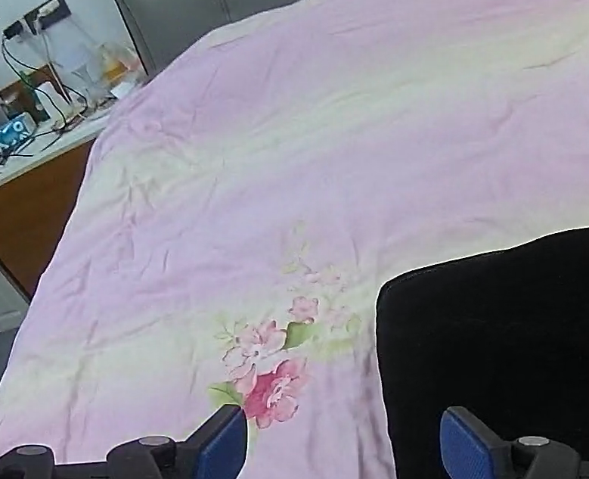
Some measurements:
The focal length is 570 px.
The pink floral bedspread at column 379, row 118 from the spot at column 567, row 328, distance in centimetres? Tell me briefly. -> I get 53.8 centimeters.
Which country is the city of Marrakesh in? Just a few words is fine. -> It's in Morocco.
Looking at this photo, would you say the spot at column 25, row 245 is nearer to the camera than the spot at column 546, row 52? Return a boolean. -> False
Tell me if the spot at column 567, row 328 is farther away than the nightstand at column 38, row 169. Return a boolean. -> False
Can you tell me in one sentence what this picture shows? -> A black item lies on a pale pink and cream sheet printed with flowers, with a cluttered surface and cables in the upper left and gripper parts along the bottom edge.
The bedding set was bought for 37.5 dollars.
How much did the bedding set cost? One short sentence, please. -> The bedding set cost 37.5 dollars.
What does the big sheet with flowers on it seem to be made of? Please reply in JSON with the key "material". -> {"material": "fabric"}
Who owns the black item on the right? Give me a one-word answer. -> Unknown
